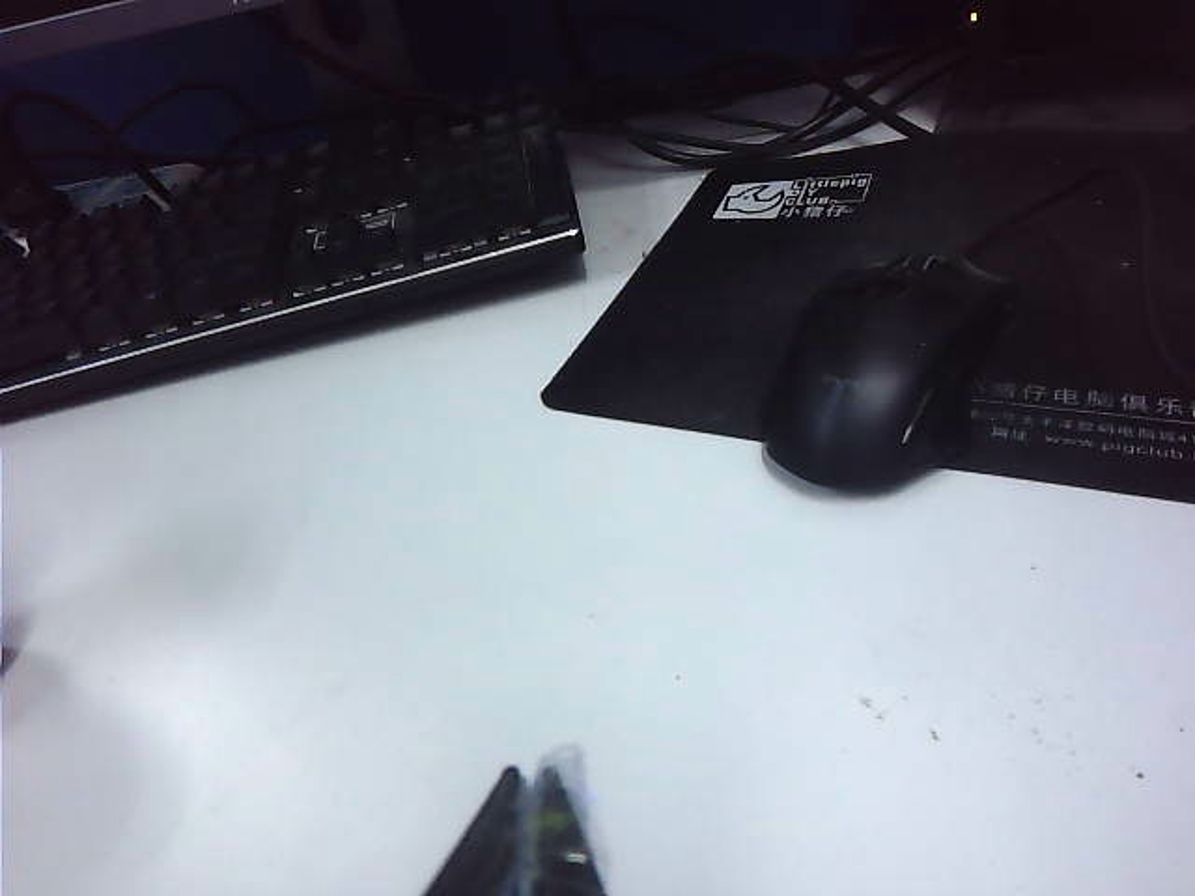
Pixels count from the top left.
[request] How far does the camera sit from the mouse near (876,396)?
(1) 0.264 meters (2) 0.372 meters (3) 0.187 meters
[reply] 1
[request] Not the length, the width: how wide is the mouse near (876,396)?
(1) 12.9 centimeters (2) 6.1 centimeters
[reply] 2
